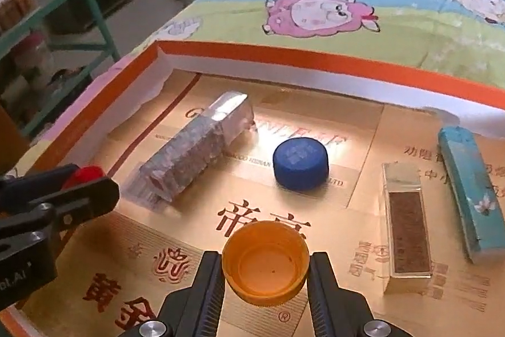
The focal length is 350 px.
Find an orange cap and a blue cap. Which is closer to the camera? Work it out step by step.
Orange cap: pixel (267, 257), depth ~ 12.6 cm
Blue cap: pixel (301, 159), depth ~ 18.2 cm
Depths: 12.6 < 18.2
Answer: orange cap
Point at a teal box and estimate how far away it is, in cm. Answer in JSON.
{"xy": [485, 232], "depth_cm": 13.9}
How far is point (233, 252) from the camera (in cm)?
12.4
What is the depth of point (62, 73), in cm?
155.3
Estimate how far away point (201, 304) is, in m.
0.090
